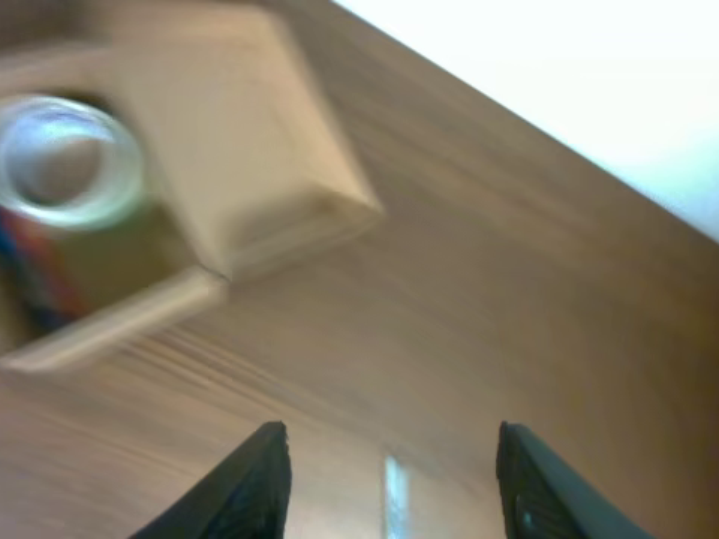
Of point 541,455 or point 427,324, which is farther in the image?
point 427,324

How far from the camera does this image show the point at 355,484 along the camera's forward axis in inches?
17.71

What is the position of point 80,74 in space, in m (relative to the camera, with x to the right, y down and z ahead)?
(-0.252, -0.177, 0.455)

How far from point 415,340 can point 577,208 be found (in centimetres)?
27.4

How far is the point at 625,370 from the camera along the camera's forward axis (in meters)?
0.557

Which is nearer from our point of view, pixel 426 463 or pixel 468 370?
pixel 426 463

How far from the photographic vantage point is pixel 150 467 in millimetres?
410

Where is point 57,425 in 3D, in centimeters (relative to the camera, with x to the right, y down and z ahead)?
(-23.7, 12.3, 39.9)

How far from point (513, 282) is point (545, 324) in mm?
62

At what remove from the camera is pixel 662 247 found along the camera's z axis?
0.611 m

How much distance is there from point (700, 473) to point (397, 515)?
393mm

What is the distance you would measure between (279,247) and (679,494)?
1.782 feet

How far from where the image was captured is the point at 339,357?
0.469 m

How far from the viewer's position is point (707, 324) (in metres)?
0.607

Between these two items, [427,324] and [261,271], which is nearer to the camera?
[261,271]

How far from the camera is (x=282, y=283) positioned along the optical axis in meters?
0.468

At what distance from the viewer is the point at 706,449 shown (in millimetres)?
568

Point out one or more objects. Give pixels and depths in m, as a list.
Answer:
- container (273, 165): 0.487 m
- roll (54, 157): 0.423 m
